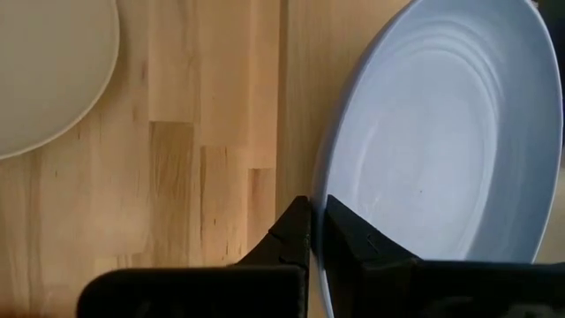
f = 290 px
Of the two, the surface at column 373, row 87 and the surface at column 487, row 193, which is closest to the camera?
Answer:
The surface at column 373, row 87 is in front.
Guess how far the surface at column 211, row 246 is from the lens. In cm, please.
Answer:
It's 28.3cm away.
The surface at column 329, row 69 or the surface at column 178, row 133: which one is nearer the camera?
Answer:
The surface at column 329, row 69 is closer.
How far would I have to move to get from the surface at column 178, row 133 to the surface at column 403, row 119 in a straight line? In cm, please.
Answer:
Close to 19.9cm.
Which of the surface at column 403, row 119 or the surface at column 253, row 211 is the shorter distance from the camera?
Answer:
The surface at column 403, row 119, by the look of it.
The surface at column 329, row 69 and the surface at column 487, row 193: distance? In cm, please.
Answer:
12.8cm
